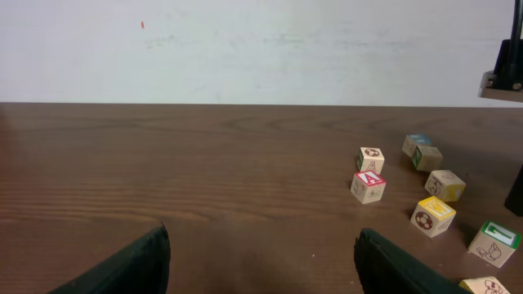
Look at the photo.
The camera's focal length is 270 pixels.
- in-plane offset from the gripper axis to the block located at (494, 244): right: 0.236 meters; down: 0.134 meters
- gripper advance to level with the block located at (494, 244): 0.127 meters
